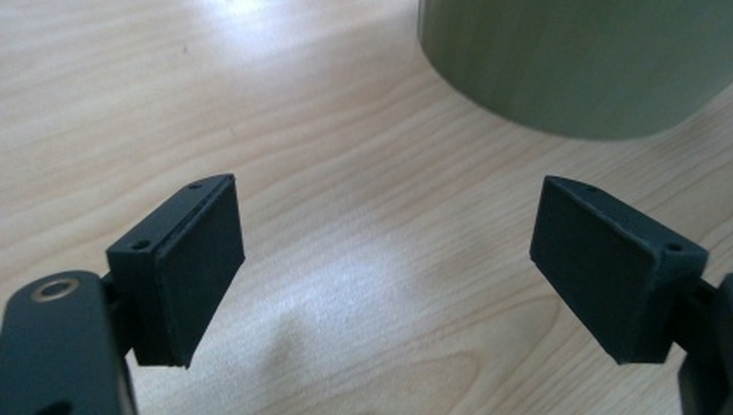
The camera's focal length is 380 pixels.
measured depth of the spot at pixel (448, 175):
6.6 inches
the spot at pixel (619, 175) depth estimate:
6.6 inches
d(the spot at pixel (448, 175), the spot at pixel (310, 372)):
3.9 inches
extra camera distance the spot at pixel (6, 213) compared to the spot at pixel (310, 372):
1.1 inches
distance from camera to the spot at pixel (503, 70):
6.6 inches
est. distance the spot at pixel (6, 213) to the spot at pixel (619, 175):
10.4 inches
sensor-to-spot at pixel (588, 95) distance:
6.2 inches
